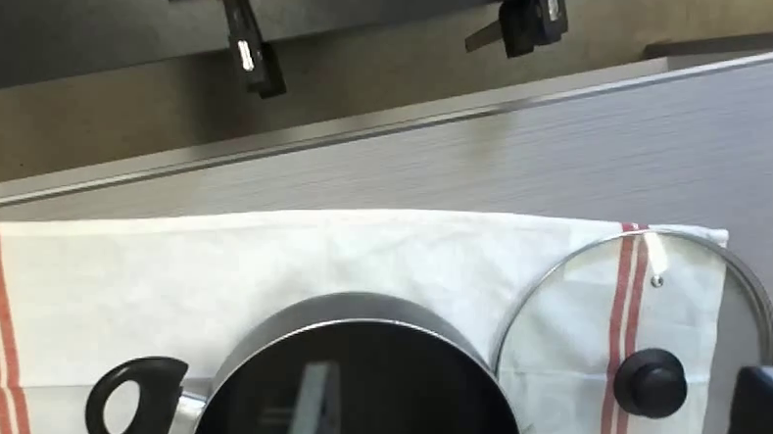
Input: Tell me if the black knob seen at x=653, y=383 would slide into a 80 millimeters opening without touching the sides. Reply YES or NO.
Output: YES
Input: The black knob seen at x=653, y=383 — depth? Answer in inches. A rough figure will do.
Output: The depth is 24 inches.
